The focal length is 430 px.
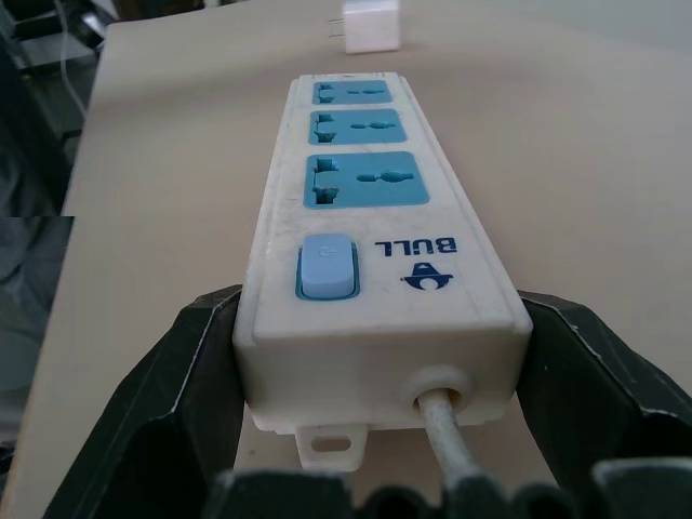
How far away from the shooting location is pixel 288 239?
0.322 ft

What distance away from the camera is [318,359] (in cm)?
7.8

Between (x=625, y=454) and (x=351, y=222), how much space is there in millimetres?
68

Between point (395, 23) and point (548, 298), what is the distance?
0.320m

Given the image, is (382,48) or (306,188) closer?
(306,188)

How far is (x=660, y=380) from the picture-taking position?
62 millimetres

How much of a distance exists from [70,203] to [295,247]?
18.7 cm

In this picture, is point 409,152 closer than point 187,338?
No

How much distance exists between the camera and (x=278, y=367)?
78mm

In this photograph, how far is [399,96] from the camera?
0.179 metres

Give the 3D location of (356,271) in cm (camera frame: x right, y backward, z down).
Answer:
(0.3, -8.8, 0.3)

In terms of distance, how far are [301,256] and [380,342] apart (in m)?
0.026

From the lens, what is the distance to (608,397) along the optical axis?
61mm

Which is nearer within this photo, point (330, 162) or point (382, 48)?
point (330, 162)

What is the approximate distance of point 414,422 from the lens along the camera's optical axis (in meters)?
0.087

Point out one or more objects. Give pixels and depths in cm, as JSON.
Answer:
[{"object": "white charger", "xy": [370, 25], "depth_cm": 33.8}]

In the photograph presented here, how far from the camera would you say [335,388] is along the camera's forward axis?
0.082m

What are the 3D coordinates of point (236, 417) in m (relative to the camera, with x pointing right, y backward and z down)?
(-0.019, -0.079, 0.029)
